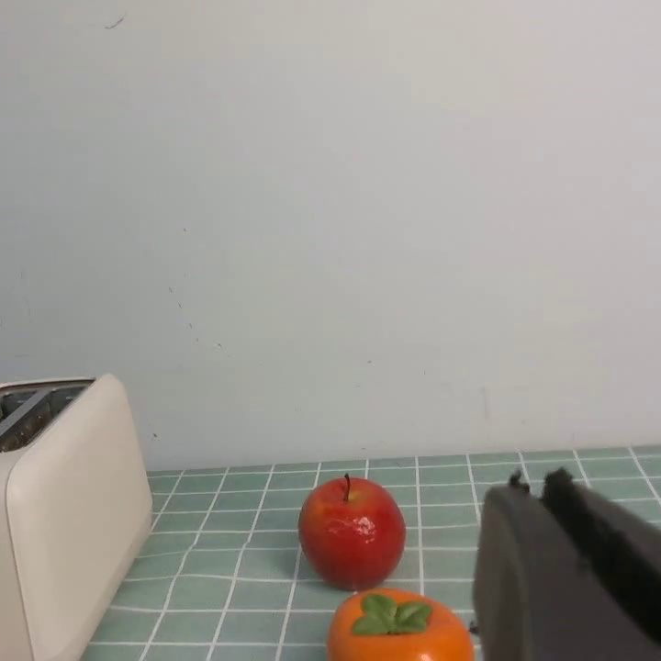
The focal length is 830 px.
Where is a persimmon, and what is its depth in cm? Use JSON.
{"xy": [393, 625], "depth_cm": 48.6}
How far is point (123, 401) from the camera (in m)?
0.665
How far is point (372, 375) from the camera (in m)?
0.804
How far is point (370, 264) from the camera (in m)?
0.765
